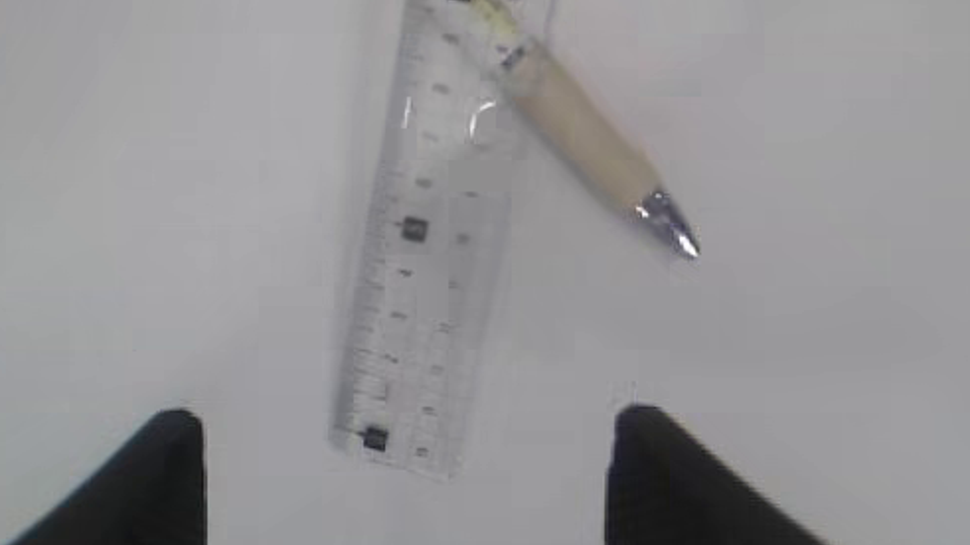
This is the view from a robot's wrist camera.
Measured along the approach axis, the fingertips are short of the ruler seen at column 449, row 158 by 9.6 cm.
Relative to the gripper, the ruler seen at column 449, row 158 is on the right.
